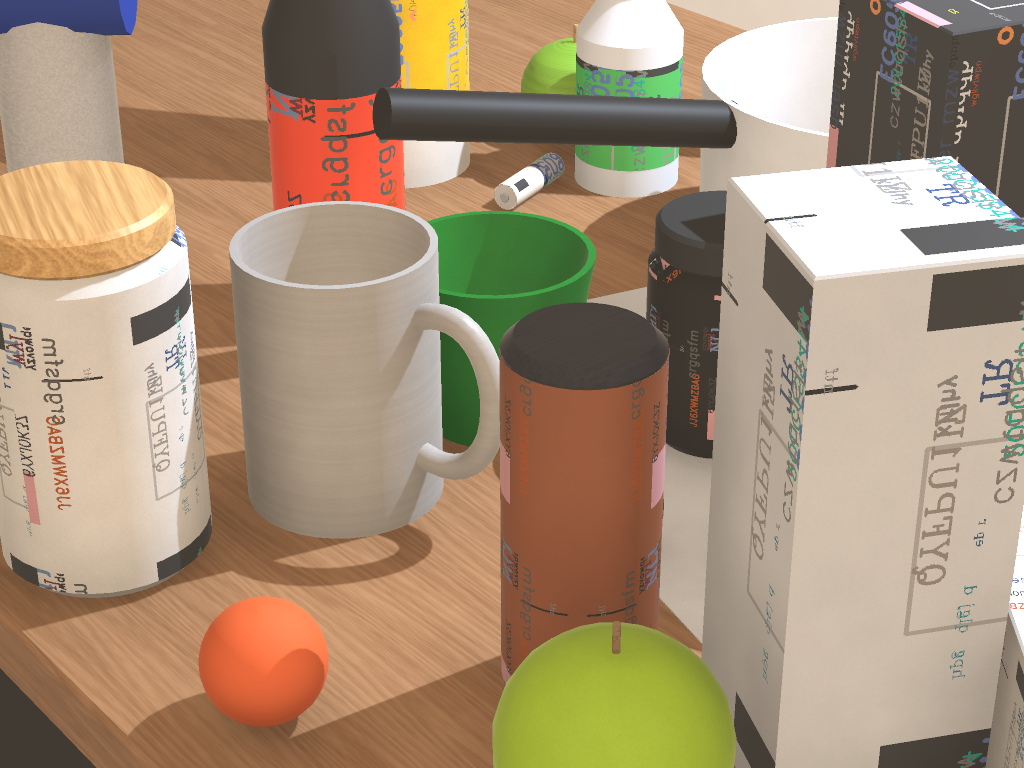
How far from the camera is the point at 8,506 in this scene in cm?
71.1

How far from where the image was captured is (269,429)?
2.441 feet

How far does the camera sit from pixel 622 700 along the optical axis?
567 millimetres

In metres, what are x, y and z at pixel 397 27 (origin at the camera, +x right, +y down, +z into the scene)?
(-0.050, -0.155, 0.857)

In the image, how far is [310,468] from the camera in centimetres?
74.3

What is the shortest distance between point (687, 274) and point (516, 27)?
1.797 feet

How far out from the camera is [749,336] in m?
0.575

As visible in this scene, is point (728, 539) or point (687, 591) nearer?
point (728, 539)

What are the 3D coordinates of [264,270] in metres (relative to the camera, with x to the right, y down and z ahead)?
(-0.096, -0.044, 0.768)

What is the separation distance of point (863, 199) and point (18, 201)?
295 mm

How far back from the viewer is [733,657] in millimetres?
626

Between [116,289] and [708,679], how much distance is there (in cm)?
23.8

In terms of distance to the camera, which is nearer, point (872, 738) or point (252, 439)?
point (872, 738)

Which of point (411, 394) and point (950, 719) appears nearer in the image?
point (950, 719)

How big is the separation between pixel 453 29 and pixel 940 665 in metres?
0.533

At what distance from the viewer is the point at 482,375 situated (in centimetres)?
72.0

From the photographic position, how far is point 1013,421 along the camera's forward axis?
1.825 feet
